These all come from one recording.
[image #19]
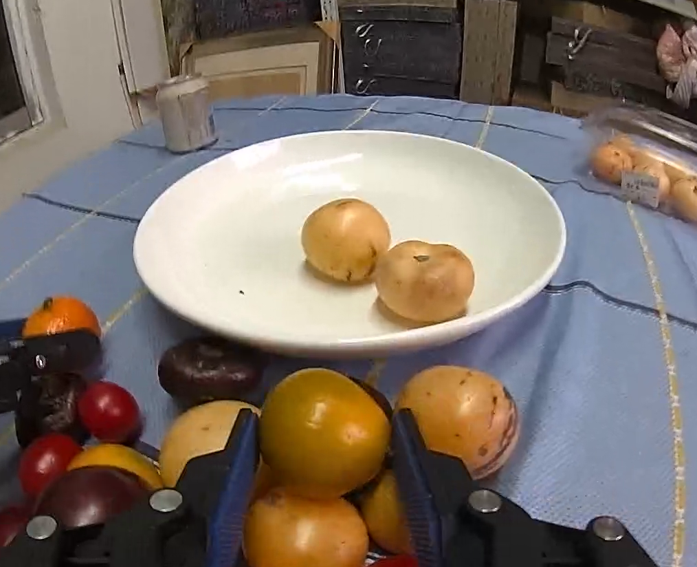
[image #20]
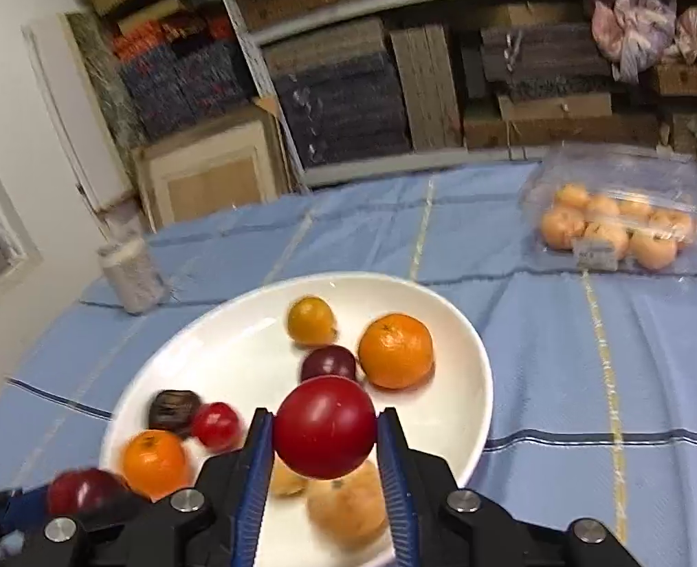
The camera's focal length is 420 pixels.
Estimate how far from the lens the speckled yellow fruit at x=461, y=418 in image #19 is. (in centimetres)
12.2

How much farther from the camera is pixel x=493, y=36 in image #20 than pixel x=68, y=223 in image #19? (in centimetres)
67.8

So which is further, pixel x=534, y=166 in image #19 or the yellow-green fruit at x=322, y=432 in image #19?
pixel x=534, y=166 in image #19

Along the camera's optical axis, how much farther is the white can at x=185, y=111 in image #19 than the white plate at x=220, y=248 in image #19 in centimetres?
17.3

